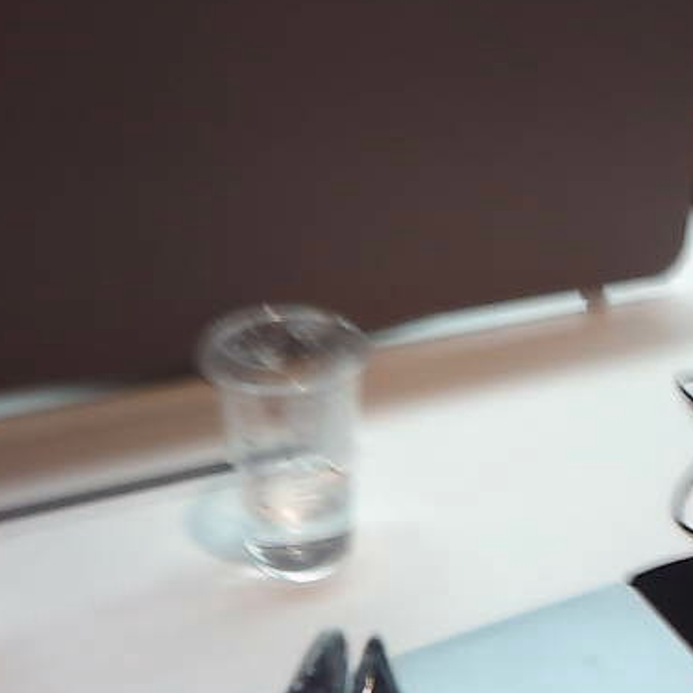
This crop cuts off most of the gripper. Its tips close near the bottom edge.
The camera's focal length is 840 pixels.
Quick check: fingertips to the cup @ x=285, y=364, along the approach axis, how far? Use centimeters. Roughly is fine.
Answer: 33 cm.
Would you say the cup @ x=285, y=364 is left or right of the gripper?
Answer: Left.
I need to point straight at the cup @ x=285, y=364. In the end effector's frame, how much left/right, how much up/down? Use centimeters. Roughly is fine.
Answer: Left by 8 cm, down by 16 cm.
